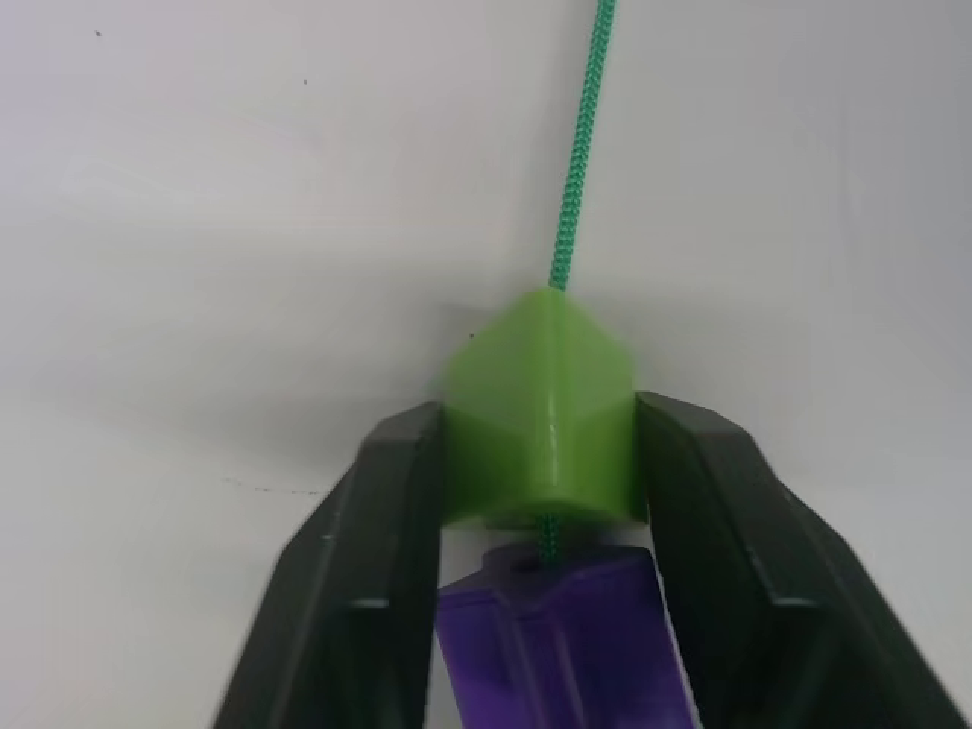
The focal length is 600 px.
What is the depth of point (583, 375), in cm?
8.5
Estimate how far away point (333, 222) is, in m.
0.113
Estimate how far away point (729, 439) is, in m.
0.072
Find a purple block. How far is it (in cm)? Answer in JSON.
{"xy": [550, 638], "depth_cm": 7.9}
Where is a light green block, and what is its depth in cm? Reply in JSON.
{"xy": [541, 433], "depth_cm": 7.7}
